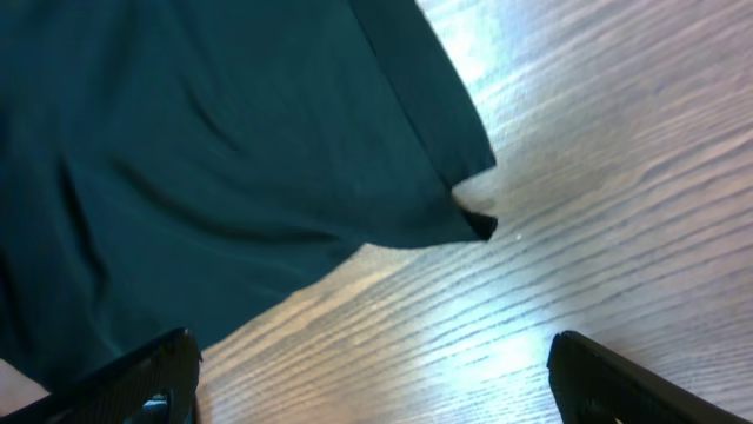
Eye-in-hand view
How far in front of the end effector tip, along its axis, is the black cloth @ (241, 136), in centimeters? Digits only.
21.5
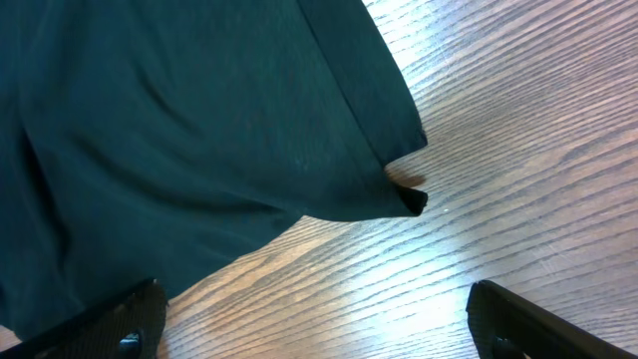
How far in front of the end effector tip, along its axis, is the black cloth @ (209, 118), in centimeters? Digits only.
18.5
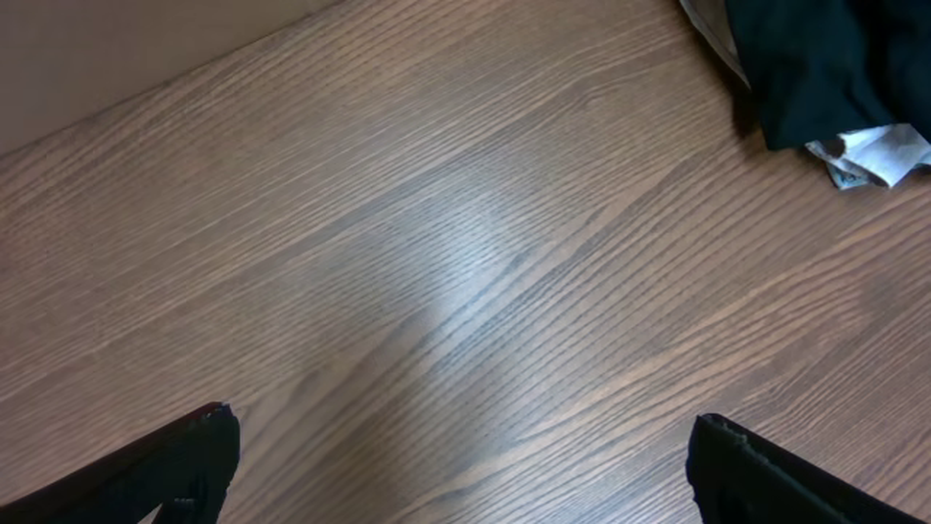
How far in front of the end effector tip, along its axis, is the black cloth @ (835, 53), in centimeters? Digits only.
28.8
